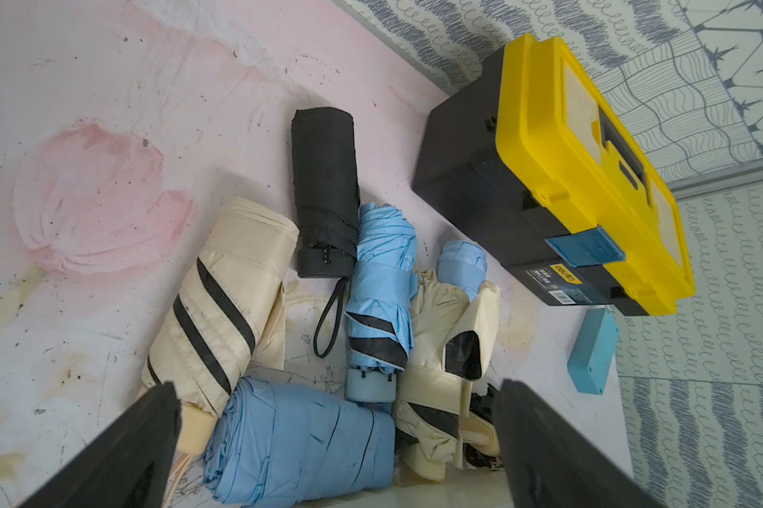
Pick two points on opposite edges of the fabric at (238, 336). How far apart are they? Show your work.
Actual span ≈ 8.6 cm
Edge pixels: (173, 305), (283, 358)
Span in pixels = √((283 - 173)² + (358 - 305)²) = 122 px
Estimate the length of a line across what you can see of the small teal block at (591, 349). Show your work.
Actual span ≈ 6.9 cm
Edge pixels: (574, 344), (613, 356)
Span in pixels = √((613 - 574)² + (356 - 344)²) = 41 px
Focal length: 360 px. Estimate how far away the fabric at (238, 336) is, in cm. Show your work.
Distance from the camera = focal length · actual span / span in pixels = 360 · 8.6 / 122 = 25.4 cm
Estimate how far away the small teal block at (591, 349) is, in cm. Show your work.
Distance from the camera = focal length · actual span / span in pixels = 360 · 6.9 / 41 = 60.6 cm
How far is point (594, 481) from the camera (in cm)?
6.3
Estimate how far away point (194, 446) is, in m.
0.229
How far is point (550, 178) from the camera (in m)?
0.343
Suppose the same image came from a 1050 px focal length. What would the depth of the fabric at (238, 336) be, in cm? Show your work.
Distance from the camera = focal length · actual span / span in pixels = 1050 · 8.6 / 122 = 74.0 cm
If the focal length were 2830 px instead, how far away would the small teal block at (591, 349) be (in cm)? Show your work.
Distance from the camera = focal length · actual span / span in pixels = 2830 · 6.9 / 41 = 476.3 cm
